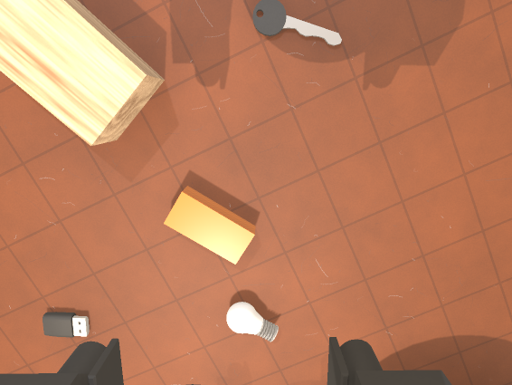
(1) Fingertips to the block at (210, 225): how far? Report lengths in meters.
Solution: ~0.124 m
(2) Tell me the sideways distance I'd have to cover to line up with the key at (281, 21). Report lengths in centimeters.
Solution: 2.3 cm to the right
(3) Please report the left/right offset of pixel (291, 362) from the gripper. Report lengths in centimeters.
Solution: 3.4 cm to the right
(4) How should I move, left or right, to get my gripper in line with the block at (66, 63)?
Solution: left
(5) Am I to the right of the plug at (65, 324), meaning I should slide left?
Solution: yep
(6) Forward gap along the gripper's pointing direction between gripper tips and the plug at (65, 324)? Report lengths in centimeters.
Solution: ~13.5 cm
